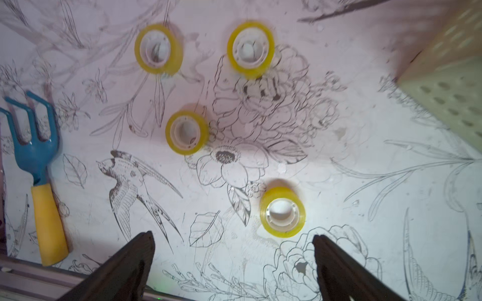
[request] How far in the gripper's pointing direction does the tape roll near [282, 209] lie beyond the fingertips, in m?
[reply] 0.083 meters
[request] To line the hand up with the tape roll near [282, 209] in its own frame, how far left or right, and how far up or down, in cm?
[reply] Right 5.5 centimeters, down 6.1 centimeters
